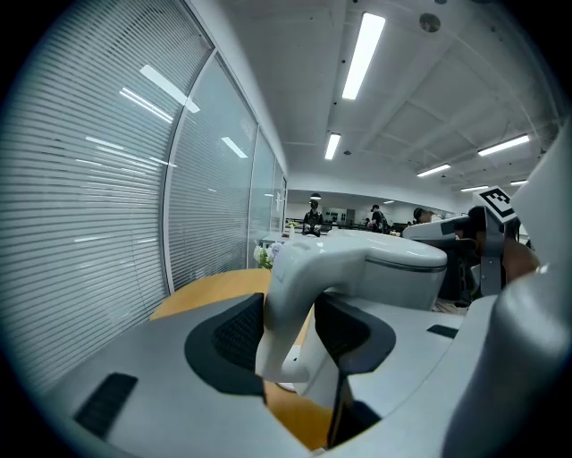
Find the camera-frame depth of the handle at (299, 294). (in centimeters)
8.8 cm
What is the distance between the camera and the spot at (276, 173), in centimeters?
253.8 cm
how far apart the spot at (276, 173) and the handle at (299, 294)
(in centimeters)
270.7 cm
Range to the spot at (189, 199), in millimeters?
673 mm
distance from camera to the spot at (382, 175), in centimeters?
359.8 cm
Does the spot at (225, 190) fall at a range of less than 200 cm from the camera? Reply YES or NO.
YES
